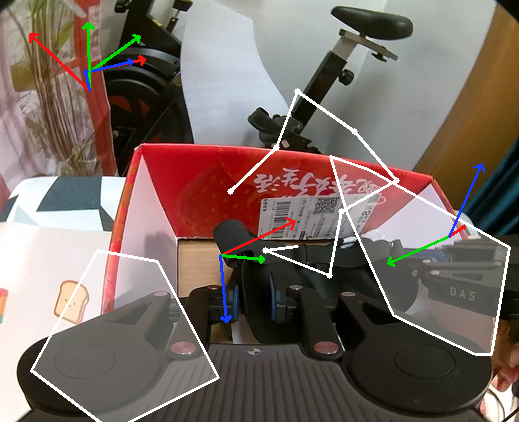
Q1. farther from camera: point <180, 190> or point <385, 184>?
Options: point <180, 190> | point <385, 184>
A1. point <385, 184>

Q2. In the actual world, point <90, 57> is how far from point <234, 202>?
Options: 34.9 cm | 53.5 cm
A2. 53.5 cm

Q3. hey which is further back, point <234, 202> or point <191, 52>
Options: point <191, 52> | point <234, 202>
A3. point <191, 52>

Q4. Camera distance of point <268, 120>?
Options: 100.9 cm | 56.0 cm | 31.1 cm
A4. 56.0 cm

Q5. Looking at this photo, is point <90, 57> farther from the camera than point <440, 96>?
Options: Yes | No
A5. No

